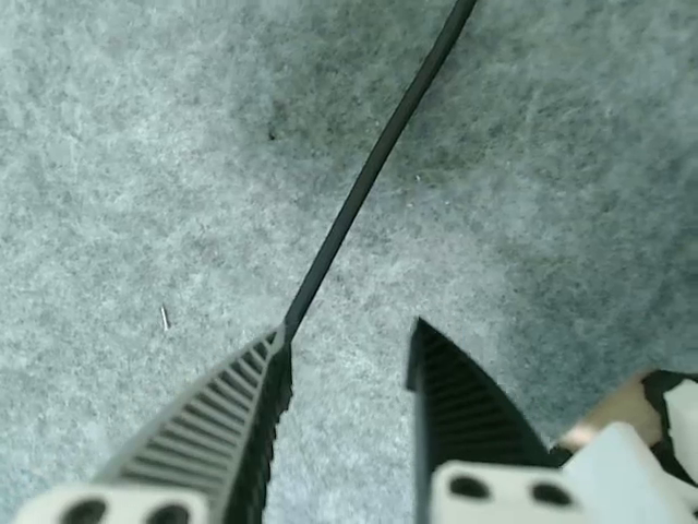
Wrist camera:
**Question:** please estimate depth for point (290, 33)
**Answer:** 13.8 centimeters.

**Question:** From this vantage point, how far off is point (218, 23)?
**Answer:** About 13.8 centimeters.

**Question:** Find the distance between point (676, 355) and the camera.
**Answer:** It's roughly 16.6 centimeters from the lens.

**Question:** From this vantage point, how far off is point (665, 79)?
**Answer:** It's about 13.7 centimeters away.

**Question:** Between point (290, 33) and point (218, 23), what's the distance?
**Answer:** They're about 2.0 centimeters apart.

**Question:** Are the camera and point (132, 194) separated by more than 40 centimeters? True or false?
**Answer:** False.

